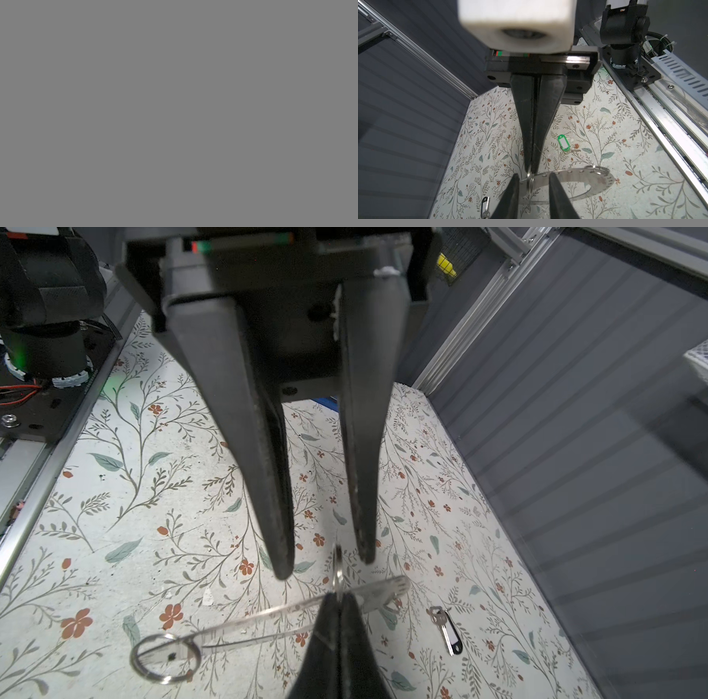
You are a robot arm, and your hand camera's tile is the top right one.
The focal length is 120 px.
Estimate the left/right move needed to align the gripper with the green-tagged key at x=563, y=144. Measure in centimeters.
8.4 cm right
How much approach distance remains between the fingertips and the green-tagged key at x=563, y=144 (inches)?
7.5 in
